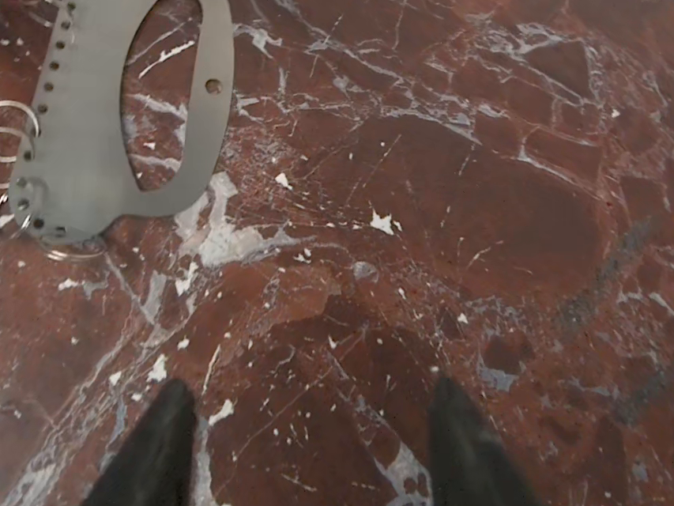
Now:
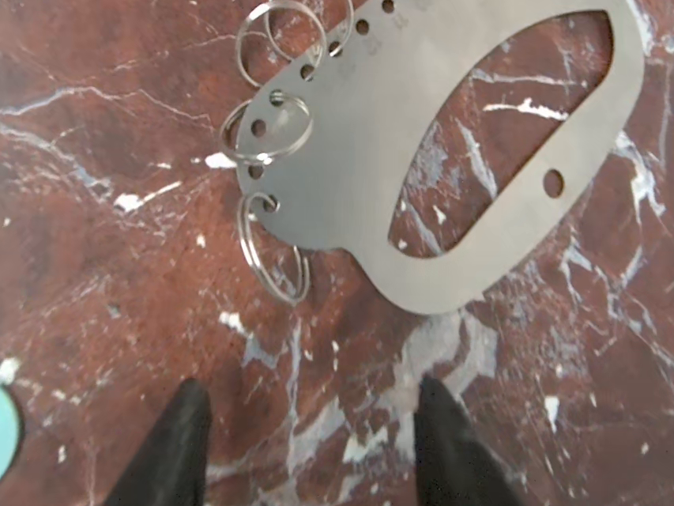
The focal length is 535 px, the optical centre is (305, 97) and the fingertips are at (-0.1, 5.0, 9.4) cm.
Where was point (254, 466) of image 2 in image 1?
[130, 335]
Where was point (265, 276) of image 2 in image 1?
[73, 255]
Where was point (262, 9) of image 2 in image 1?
out of view
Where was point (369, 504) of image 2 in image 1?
[209, 301]
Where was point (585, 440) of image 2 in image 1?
[312, 179]
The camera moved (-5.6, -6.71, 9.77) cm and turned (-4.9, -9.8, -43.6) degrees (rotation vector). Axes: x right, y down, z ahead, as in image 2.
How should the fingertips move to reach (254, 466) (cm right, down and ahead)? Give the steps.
In image 1: (130, 335)
Lens distortion: small
Corrected for the turn = (130, 335) rotated by (4.9, 9.8, 43.6) degrees = (133, 136)
Shift in y = 136 - 466 = -330 px
Pixels from centre = 136 - 97 = 39 px
Depth = (focal length * move down - pixels from centre * move ahead) / shift = (535 * (-6.71) - 39 * 9.77) / (-330) = (-3589.85 - 381.03) / (-330) = -3970.88 / (-330) = 12.0 cm
Right of the camera ~ -1.1 cm
Down from the camera ~ 7.8 cm
Offset = (right, down, depth) - fingertips = (-1.1, 7.8, 12.0) - (-0.1, 5.0, 9.4) = (-1.0, 2.8, 2.6) cm
Between the fingers? no
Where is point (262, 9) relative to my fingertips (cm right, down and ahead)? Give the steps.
In image 1: out of view, so can't triangulate
Estimated depth ~ 14.0 cm
Right of the camera ~ -1.1 cm
Down from the camera ~ -2.1 cm
Offset = (right, down, depth) - fingertips = (-1.1, -2.1, 14.0) - (-0.1, 5.0, 9.4) = (-1.0, -7.1, 4.6) cm
Between the fingers? no
